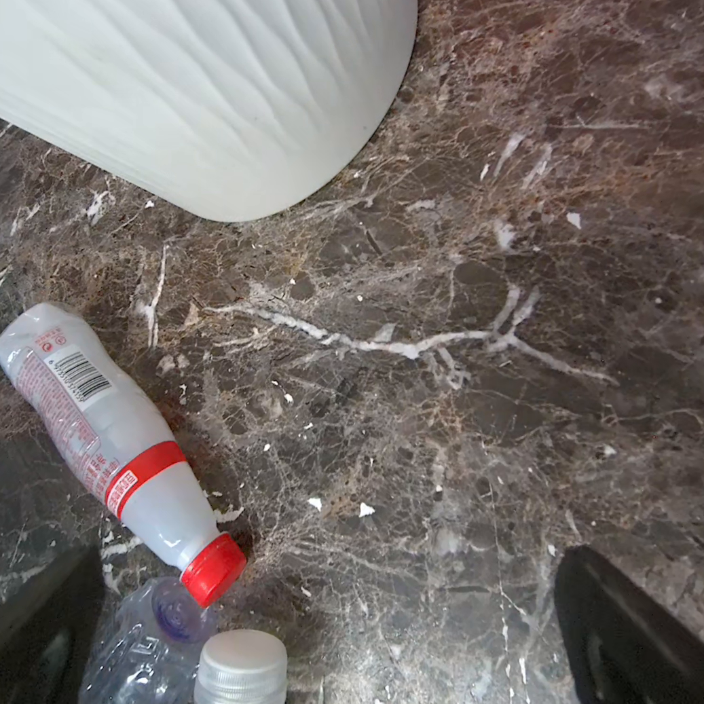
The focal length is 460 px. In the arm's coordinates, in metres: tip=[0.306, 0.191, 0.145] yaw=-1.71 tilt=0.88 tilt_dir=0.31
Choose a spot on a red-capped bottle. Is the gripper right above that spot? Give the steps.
Red-capped bottle: pixel (102, 434)
Going straight down, the gripper lands at: (463, 512)
Offset right in the picture ≈ -0.179 m
Offset up in the picture ≈ 0.032 m
Picture right, in the arm's axes = (cos(yaw), sin(yaw)) = (cos(-1.71), sin(-1.71)) = (-0.139, -0.990)
Picture up, in the arm's axes = (-sin(yaw), cos(yaw)) = (0.990, -0.139)
Move = offset right * picture right + offset up * picture up = -0.179 * (-0.139, -0.990) + 0.032 * (0.990, -0.139) = (0.057, 0.173) m
Target = tip + move = (0.306, 0.191) + (0.057, 0.173) = (0.363, 0.364) m
Length of the move = sqrt(0.057^2 + 0.173^2) = 0.182 m
Lined up (within 0.02 m)? 0.182 >= 0.02, so no
